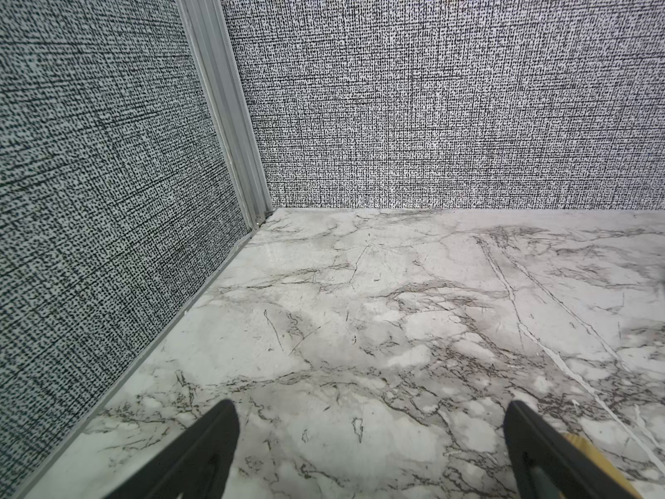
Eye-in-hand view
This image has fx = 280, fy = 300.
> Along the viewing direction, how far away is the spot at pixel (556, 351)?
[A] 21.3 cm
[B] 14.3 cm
A
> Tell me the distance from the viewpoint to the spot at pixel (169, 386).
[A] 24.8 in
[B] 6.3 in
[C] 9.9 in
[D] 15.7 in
C
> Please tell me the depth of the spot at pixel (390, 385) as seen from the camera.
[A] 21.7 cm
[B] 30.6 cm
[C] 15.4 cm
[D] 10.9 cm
A
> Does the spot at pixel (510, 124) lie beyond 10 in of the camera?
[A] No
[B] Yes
B
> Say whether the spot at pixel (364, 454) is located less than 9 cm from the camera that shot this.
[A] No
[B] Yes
A
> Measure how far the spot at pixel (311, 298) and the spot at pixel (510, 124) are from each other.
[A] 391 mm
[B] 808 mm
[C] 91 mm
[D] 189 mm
A
